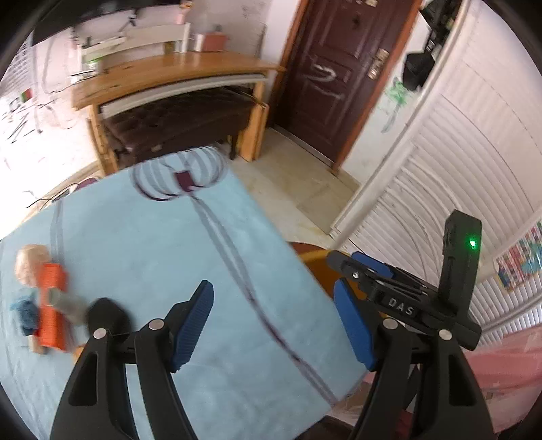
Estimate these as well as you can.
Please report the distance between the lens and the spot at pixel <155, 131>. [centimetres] 74.5 centimetres
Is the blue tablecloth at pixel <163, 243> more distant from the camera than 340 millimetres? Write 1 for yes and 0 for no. 0
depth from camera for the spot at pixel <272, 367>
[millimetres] 164 millimetres
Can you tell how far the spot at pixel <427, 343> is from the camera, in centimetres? 6.1 centimetres
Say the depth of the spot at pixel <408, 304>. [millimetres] 127 millimetres
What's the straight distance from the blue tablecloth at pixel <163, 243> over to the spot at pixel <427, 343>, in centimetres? 23.9 centimetres
